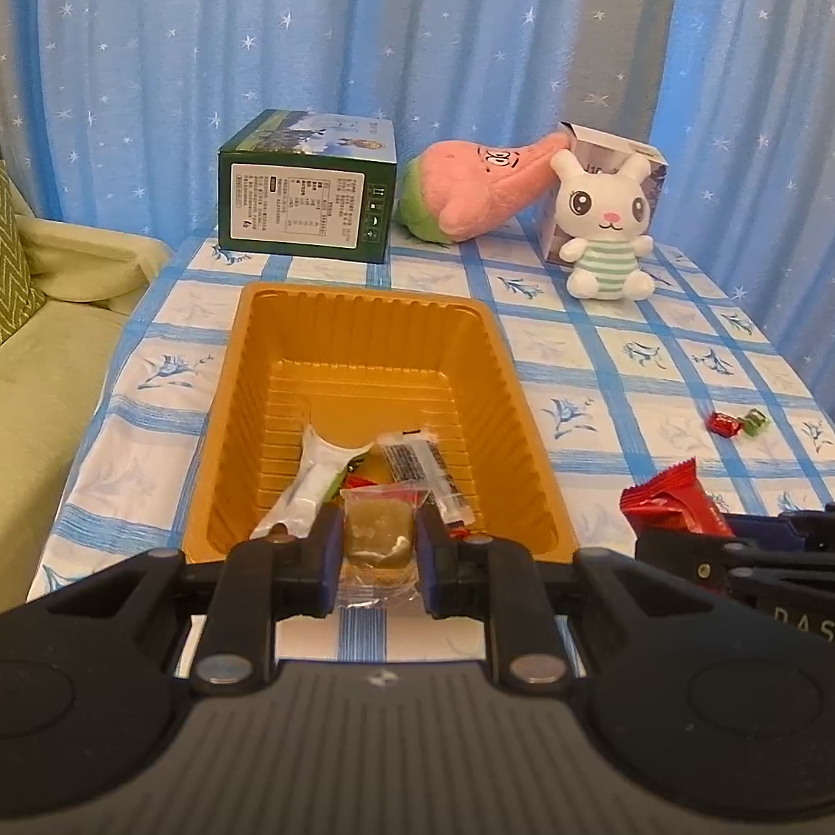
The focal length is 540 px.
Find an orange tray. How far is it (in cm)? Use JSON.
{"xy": [362, 363], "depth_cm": 47.7}
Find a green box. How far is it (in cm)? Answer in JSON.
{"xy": [302, 182], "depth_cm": 56.4}
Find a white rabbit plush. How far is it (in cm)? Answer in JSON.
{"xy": [602, 211], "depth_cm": 57.2}
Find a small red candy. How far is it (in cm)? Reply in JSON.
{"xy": [726, 425], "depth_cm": 46.0}
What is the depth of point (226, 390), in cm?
34.0
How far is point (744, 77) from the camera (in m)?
0.642
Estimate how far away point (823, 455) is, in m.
0.458
